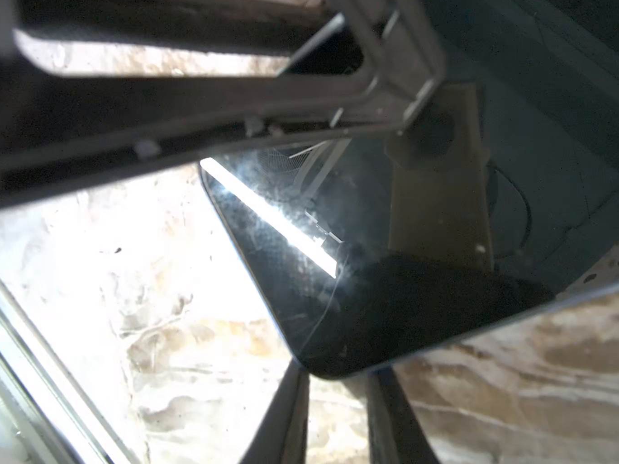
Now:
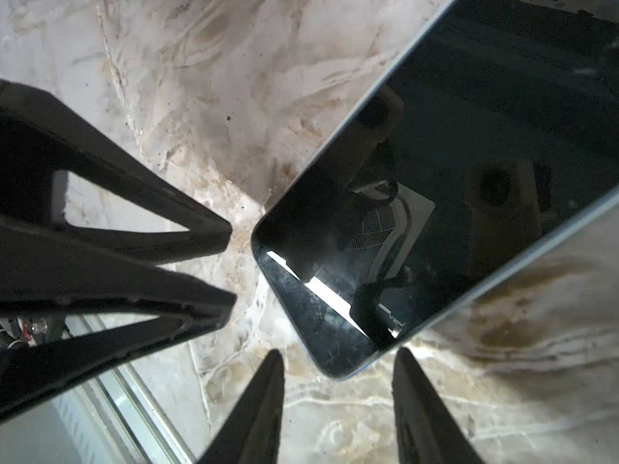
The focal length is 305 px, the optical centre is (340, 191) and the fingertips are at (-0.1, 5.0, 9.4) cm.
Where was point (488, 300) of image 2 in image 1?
[572, 305]
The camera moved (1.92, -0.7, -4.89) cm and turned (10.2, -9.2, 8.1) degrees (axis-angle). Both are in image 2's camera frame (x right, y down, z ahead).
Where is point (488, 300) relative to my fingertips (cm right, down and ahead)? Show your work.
Same point in image 1: (572, 305)
Lens distortion: small
Corrected for the turn = (572, 305) rotated by (-10.2, 9.2, -8.1) degrees = (711, 350)
Disparity in x = 711 - 488 = 223 px
Pixels from centre = 711 - 340 = 371 px
Depth = (focal length * move right - pixels from centre * move ahead) / disparity = (305 * 1.92 - 371 * (-4.89)) / 223 = (585.6 - (-1814.19)) / 223 = 2399.79 / 223 = 10.8 cm
Right of the camera: about 5.3 cm
Down from the camera: about 3.6 cm
From the fingertips = (right, down, depth) - fingertips = (5.3, 3.6, 10.8) - (-0.1, 5.0, 9.4) = (5.4, -1.4, 1.4) cm
Would closing now pinch that exact spot? no
